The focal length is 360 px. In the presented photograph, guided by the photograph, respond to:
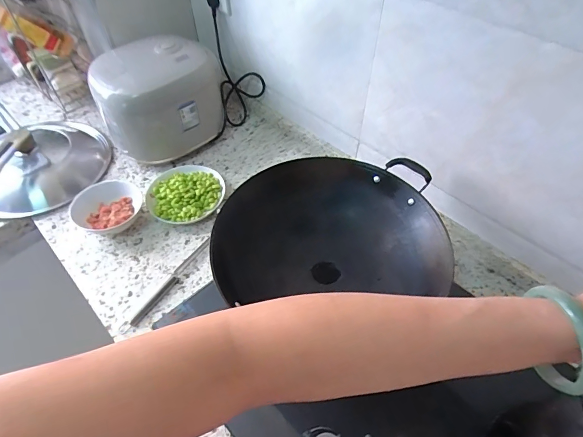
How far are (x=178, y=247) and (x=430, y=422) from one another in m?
0.650

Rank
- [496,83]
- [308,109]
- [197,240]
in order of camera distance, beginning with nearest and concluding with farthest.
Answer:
[496,83], [197,240], [308,109]

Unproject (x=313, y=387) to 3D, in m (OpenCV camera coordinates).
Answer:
(0.015, 0.114, 0.245)

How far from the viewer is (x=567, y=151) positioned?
19.69 inches

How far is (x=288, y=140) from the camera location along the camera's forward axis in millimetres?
941

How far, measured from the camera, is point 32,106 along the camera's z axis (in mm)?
1027

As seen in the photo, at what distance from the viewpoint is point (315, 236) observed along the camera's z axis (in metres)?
0.647

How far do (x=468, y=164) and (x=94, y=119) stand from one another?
36.77 inches

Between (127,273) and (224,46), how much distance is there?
65.7 cm

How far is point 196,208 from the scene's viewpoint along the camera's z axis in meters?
0.770

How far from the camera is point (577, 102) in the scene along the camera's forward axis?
17.97 inches

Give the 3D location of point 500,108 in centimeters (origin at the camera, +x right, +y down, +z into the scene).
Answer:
(30.6, -16.1, 53.4)

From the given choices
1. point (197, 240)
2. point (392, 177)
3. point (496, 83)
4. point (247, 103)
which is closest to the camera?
point (496, 83)

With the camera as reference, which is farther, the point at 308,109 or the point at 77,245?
the point at 308,109

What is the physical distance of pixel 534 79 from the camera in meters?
0.479

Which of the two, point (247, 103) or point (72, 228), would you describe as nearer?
point (72, 228)

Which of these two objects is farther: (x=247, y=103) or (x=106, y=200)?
(x=247, y=103)

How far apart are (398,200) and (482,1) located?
0.986ft

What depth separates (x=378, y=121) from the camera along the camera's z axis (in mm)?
724

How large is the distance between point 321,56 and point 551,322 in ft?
2.166

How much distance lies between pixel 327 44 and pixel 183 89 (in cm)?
31.3

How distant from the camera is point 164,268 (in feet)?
2.299

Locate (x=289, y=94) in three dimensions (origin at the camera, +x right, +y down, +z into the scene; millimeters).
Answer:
(-5, -299, 879)
